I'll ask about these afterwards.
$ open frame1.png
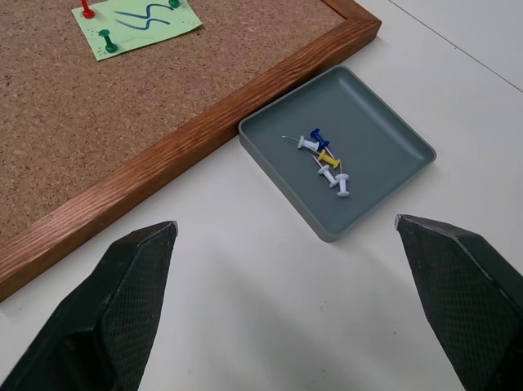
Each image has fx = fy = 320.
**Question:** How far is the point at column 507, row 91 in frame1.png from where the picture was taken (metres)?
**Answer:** Around 0.247 meters.

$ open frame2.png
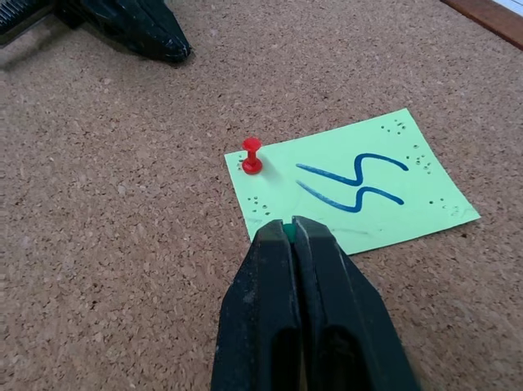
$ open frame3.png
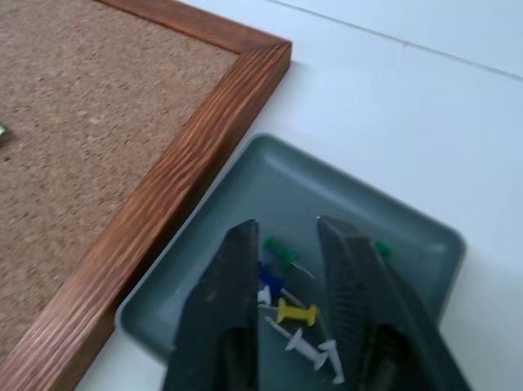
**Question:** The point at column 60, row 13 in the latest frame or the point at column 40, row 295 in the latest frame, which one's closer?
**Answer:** The point at column 40, row 295 in the latest frame.

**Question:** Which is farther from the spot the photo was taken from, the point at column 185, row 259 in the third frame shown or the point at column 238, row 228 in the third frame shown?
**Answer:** The point at column 185, row 259 in the third frame shown.

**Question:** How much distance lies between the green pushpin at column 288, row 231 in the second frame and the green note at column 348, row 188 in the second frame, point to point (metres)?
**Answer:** Around 0.039 meters.

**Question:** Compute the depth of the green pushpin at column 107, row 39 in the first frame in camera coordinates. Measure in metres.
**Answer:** Around 0.207 meters.

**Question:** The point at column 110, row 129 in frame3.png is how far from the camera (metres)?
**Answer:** Around 0.137 meters.

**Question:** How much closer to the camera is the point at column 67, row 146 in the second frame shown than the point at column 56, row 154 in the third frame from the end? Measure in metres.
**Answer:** 0.043 meters.

